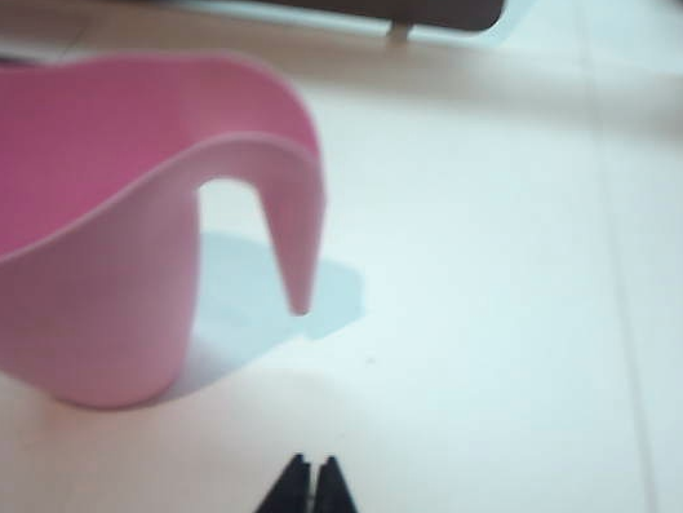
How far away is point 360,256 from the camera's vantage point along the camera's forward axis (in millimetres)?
451

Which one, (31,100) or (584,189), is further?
(584,189)

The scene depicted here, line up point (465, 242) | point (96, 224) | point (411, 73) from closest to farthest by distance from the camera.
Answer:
point (96, 224)
point (465, 242)
point (411, 73)

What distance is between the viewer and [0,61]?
58.5 centimetres

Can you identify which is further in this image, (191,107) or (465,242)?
(465,242)

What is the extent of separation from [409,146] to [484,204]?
0.297ft

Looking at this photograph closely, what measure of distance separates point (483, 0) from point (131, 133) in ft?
1.342

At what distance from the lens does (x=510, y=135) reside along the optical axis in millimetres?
541

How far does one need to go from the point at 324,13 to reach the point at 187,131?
1.262 feet

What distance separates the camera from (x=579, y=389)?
1.264 ft

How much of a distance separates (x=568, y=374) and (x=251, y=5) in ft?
1.675

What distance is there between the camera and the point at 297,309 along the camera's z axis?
348 millimetres

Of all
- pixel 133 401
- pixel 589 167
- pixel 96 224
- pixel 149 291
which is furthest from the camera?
pixel 589 167

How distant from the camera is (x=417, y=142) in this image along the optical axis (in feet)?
1.744

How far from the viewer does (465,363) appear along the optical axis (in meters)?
0.396

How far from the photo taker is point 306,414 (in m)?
0.373

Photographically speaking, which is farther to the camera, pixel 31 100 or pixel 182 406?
pixel 182 406

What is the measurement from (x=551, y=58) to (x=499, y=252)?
0.928ft

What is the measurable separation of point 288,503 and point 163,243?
0.196 meters

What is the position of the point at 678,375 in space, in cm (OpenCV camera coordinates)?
(23.1, 8.1, 39.3)

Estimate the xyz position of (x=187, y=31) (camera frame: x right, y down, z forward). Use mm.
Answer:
(-161, -236, 628)

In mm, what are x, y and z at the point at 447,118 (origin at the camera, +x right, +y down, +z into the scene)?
(101, -131, 553)

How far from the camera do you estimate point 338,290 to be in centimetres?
43.1
